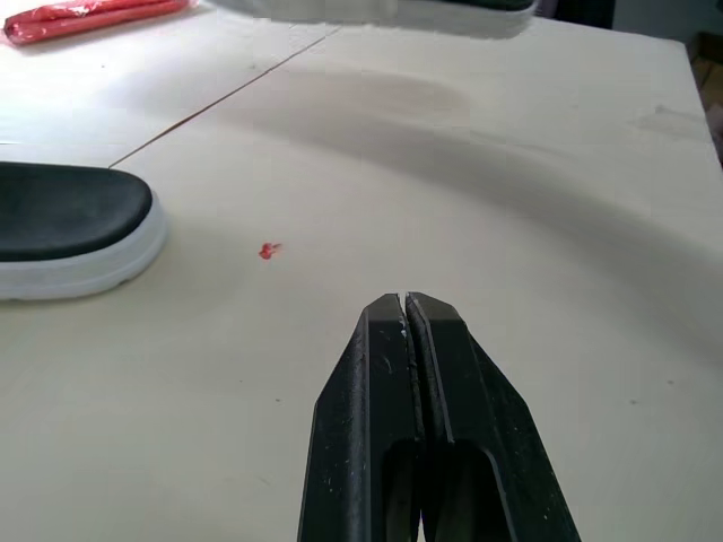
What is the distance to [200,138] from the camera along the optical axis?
312mm

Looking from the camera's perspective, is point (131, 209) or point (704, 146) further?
point (704, 146)

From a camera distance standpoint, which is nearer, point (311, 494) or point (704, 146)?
point (311, 494)

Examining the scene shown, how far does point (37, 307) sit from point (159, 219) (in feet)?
0.219

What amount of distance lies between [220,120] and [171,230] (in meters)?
0.135

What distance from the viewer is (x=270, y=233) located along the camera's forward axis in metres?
0.242

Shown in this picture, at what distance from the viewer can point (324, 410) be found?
0.066m

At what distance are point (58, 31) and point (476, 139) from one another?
1.356ft

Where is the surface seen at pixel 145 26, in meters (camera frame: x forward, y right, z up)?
(0.479, -0.236, 0.264)

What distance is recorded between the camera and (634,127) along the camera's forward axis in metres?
0.388

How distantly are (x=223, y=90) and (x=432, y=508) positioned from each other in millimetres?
386

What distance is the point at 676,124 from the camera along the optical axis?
40.0 cm

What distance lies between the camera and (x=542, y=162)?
0.326m

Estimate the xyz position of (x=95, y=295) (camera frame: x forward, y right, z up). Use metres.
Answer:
(0.201, -0.122, -0.012)

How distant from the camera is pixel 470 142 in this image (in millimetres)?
336

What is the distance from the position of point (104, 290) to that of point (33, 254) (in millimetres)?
32

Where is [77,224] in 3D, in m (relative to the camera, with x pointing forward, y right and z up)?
(0.207, -0.134, 0.021)

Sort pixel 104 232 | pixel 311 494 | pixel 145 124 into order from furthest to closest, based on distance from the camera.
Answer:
pixel 145 124 > pixel 104 232 > pixel 311 494

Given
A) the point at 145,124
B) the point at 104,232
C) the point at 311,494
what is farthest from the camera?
the point at 145,124

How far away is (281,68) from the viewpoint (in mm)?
419

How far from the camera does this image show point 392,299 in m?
0.088

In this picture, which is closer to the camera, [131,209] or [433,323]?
[433,323]

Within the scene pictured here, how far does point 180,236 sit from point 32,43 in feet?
1.127
